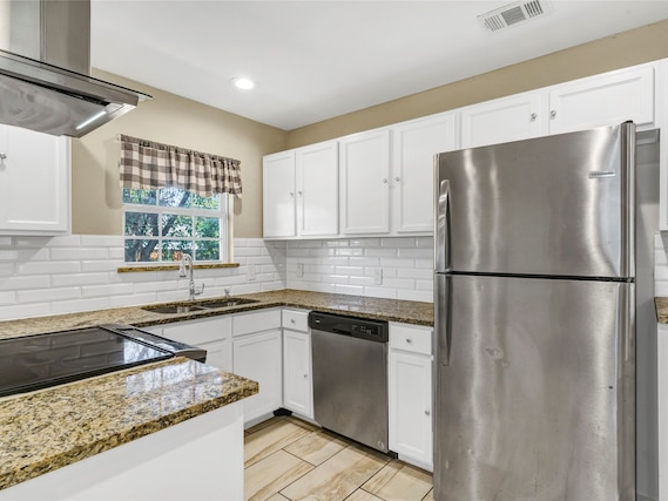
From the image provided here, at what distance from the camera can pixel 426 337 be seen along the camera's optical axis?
217cm

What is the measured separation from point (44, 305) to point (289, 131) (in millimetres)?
2509

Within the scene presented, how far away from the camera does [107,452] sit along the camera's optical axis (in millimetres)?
828

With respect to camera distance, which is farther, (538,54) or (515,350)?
(538,54)

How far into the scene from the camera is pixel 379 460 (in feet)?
7.84

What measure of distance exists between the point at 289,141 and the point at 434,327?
2.59 meters

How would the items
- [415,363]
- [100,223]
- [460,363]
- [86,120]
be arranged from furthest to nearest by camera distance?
[100,223], [415,363], [460,363], [86,120]

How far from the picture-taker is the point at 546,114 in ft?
6.72

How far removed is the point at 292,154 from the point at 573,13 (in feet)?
6.97

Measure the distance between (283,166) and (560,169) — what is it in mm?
2312

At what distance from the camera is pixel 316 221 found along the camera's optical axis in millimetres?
3170

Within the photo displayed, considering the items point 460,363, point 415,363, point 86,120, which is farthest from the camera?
point 415,363

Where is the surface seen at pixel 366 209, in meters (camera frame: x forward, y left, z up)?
(2.83, -0.24, 0.30)

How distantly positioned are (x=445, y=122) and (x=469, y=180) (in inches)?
28.2

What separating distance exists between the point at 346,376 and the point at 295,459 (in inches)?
23.1

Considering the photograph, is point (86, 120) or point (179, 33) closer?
point (86, 120)

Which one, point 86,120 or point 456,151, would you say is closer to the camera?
point 86,120

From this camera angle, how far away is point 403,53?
2.38 m

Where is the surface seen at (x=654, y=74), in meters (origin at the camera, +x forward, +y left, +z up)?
(1.77, -1.47, 0.81)

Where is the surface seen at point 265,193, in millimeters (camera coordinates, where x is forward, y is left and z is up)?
(3586, 617, 524)

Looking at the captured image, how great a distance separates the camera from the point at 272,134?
377 cm

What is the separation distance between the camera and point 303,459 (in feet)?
7.94

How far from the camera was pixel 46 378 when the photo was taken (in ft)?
3.71
